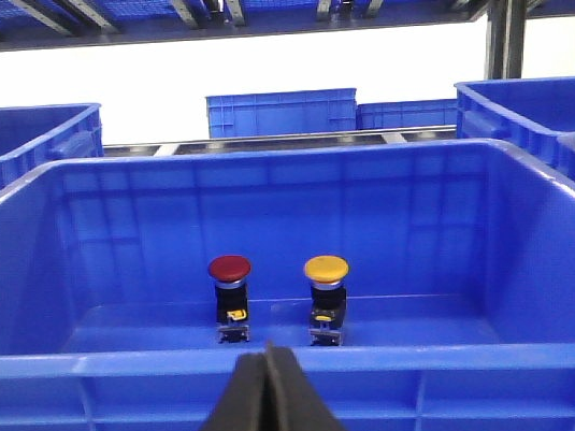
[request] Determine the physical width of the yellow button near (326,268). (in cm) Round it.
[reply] 4cm
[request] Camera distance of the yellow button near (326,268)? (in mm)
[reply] 458mm
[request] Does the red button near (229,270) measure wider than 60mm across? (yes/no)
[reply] No
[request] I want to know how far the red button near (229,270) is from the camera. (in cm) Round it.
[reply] 47cm
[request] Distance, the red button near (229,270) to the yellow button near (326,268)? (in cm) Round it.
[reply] 9cm
